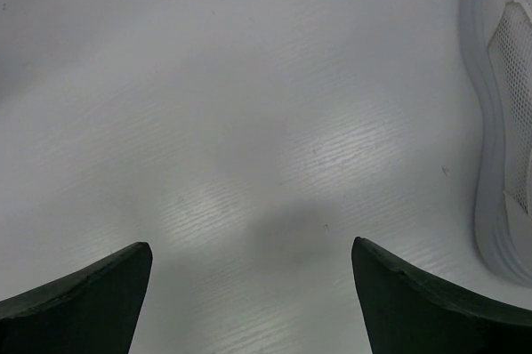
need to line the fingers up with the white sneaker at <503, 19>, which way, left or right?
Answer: right
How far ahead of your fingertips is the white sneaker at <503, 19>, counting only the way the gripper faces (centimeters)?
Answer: 12.5 centimeters
